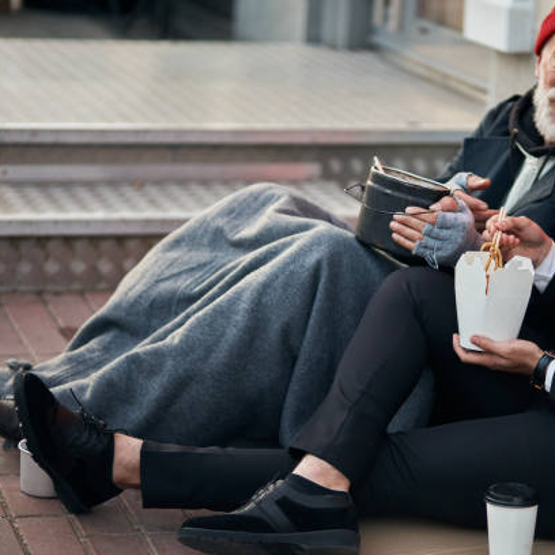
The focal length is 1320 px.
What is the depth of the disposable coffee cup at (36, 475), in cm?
332.0
